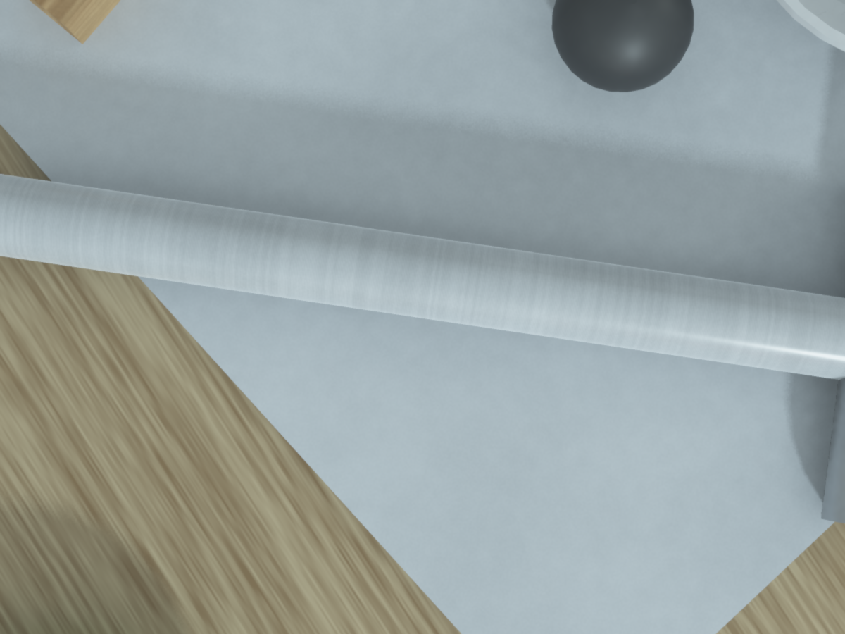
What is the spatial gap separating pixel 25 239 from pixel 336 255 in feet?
0.306

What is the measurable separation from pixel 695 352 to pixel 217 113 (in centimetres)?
16.7

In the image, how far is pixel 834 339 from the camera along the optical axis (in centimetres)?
41.0

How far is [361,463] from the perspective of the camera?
43.3 cm

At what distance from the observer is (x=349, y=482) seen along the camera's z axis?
0.432m

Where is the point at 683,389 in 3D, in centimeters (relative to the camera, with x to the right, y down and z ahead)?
(8.2, 2.3, 43.4)

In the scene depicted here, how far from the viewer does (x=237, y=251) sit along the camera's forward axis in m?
0.412

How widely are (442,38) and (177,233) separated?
0.349 ft

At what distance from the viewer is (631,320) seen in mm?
411

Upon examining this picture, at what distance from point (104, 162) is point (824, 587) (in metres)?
0.263

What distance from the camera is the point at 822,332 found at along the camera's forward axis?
1.344ft

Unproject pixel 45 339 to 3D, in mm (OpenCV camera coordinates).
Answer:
(-119, 7, 438)

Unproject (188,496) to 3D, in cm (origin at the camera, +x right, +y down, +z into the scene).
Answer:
(-7.4, 5.6, 43.5)

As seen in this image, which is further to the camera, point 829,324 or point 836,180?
point 836,180

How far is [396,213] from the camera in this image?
1.438ft

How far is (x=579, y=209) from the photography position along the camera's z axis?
43.8 cm

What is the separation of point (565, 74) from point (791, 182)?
80 millimetres

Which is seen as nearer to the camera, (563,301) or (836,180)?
(563,301)

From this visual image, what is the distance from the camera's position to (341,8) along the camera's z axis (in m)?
0.443

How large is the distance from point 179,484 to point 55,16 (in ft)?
0.488
